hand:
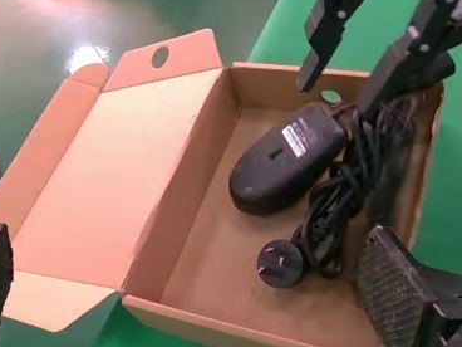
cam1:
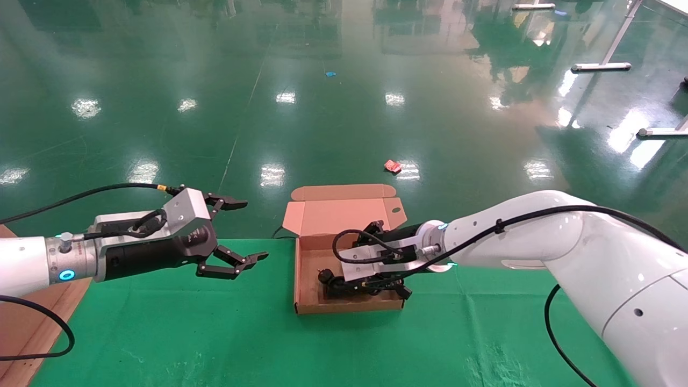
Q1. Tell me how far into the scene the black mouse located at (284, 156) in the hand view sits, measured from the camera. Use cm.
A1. 41.9 centimeters

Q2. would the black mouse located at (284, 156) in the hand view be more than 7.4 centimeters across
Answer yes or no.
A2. no

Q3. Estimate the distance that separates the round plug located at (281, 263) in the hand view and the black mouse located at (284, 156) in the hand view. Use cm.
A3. 8.3 centimeters

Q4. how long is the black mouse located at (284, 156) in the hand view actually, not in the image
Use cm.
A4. 10.3 centimeters

